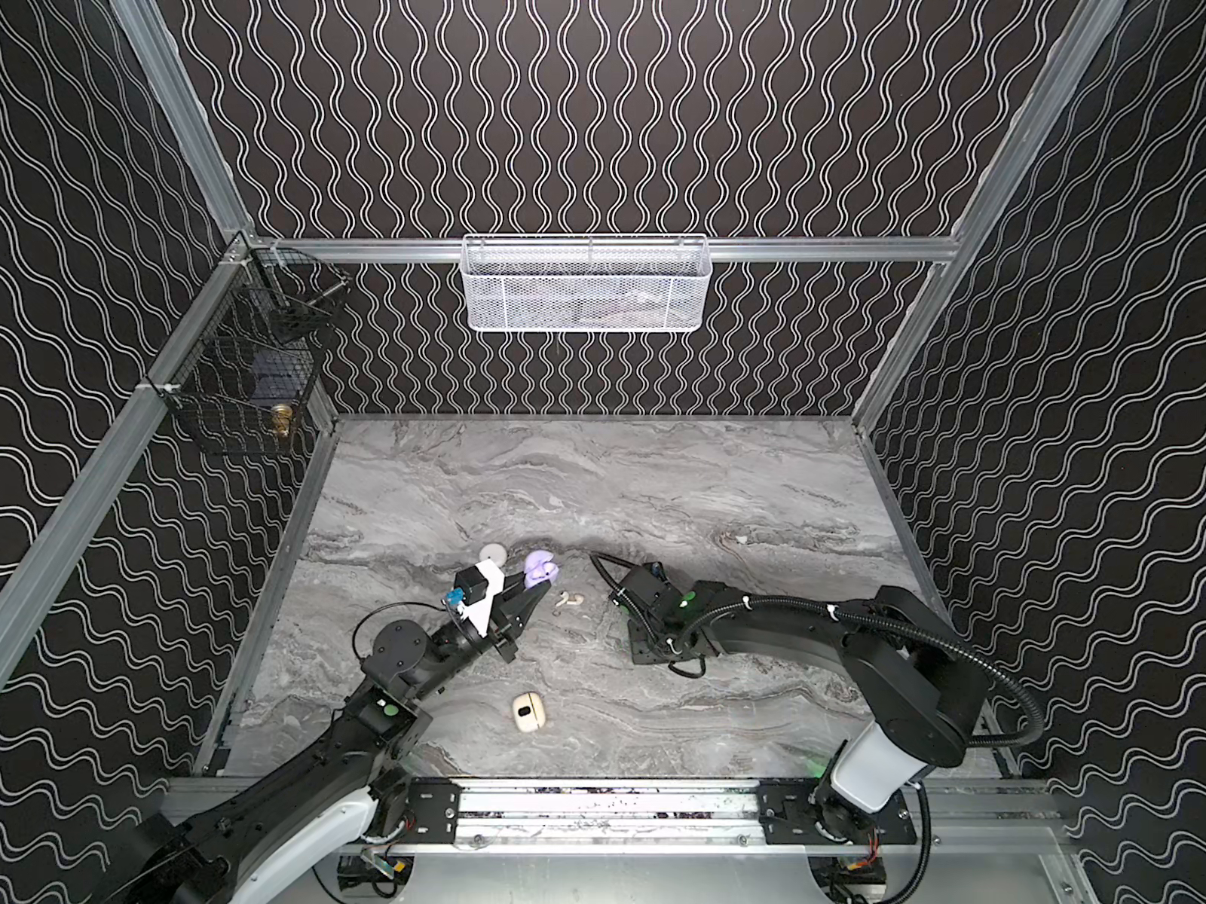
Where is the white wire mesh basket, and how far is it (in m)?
(566, 284), 1.039 m
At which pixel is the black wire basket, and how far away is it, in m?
(247, 362), 0.962 m
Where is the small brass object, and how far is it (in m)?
(280, 412), 0.837 m
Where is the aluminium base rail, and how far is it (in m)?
(498, 816), 0.770 m
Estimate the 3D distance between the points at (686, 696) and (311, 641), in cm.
60.4
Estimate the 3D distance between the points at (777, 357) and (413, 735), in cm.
96.0
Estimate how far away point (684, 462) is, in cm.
115.3
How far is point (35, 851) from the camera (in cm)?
57.7
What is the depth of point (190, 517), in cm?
81.8
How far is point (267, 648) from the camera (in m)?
0.918
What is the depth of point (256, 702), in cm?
85.6
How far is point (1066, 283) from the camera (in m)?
0.752
